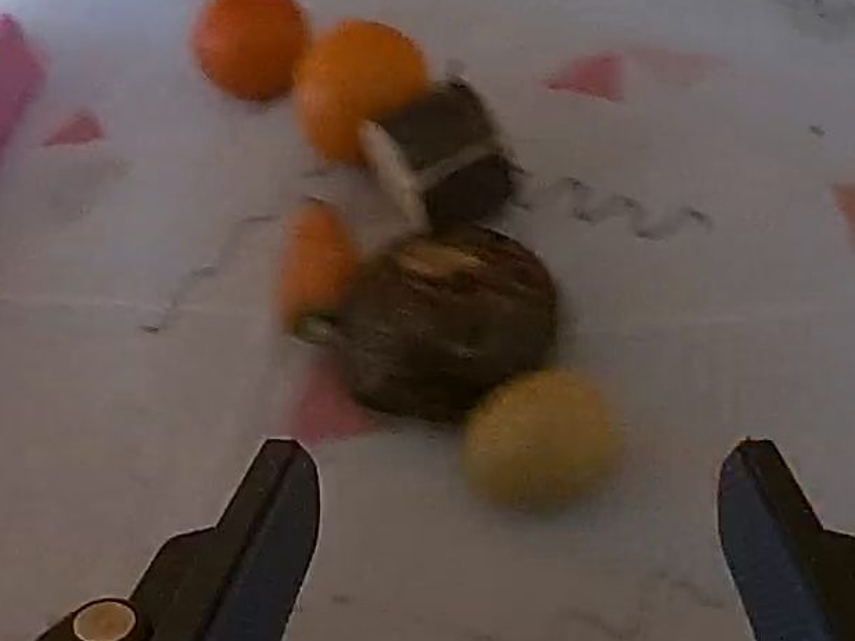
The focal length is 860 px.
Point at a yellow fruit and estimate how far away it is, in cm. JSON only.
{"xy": [538, 438], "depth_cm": 14.8}
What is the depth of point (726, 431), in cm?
16.2
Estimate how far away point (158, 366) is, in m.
0.20
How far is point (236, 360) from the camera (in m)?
0.19
